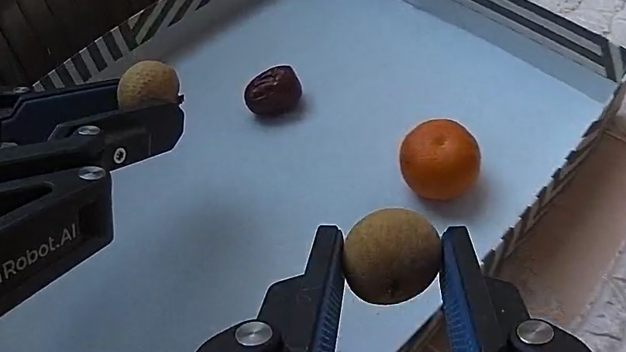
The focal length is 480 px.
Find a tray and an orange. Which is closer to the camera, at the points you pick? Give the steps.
Tray: pixel (389, 37), depth ≈ 26.2 cm
Orange: pixel (441, 160), depth ≈ 17.5 cm
Comparison: 17.5 < 26.2
Closer: orange
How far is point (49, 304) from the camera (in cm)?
16.2
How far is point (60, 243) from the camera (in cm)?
8.1
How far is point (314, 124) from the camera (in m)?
0.22
